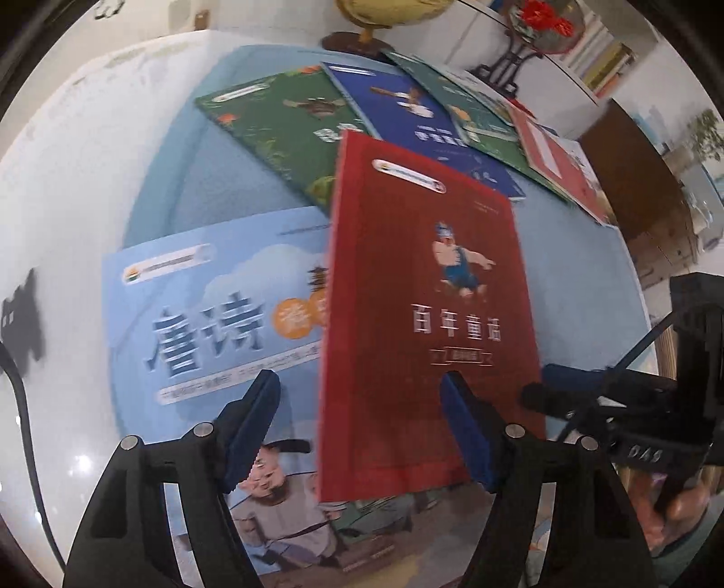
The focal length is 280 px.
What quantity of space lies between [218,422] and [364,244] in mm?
111

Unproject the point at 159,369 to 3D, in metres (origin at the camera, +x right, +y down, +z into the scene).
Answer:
(-0.093, 0.032, 0.103)

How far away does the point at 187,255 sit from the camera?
0.12 m

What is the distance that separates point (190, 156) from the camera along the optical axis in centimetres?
15.2

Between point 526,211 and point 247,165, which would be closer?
point 247,165

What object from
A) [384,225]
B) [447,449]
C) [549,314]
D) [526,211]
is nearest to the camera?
[447,449]

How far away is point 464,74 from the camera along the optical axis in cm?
38.7

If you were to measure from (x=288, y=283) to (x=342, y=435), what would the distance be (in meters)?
0.08

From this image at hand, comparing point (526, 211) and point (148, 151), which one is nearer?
point (148, 151)

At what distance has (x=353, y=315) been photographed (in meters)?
0.13

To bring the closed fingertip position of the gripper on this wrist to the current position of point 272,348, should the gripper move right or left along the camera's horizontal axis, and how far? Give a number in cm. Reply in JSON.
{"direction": "left", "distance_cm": 4.1}

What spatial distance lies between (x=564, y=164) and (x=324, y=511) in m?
0.54

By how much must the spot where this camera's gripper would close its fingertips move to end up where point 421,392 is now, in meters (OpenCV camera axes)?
(0.032, 0.011, 0.003)

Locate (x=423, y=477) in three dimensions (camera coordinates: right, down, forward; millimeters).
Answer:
(33, 90, 119)

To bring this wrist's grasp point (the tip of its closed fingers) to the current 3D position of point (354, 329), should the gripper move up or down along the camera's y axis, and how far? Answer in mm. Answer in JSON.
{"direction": "up", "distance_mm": 22}

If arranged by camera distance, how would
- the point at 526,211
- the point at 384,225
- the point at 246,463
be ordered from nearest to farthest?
the point at 246,463
the point at 384,225
the point at 526,211

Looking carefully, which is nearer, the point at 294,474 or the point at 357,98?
the point at 294,474

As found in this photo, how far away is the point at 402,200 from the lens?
0.546 ft

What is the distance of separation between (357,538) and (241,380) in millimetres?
99

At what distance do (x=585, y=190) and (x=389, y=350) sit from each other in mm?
490

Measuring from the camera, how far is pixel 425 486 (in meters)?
0.12

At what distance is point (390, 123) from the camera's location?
0.695ft

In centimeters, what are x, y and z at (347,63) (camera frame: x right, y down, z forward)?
(-1.6, -30.6, 26.1)

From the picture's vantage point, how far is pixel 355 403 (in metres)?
0.12

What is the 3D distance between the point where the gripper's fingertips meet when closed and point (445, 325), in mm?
56

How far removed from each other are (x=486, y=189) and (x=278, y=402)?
225mm

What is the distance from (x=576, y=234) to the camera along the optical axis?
11.23 inches
